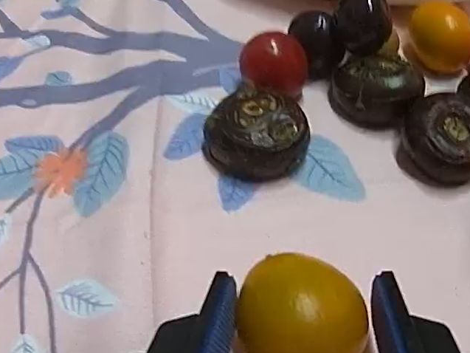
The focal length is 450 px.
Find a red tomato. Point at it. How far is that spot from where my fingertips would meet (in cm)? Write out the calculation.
Where the fingertips would meet: pixel (301, 285), depth ≈ 13.1 cm
Red tomato: pixel (271, 57), depth ≈ 19.2 cm
Ahead = object depth − fingertip depth = 19.2 − 13.1 = 6.1 cm
Right of the fingertips ≈ -1.3 cm
Down from the fingertips ≈ -8.2 cm
Distance = √(ahead² + right² + down²) = √(6.1² + (-1.3)² + (-8.2)²) = 10.3 cm
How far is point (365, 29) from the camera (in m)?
0.193
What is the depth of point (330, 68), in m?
0.217
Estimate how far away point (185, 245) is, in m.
0.153
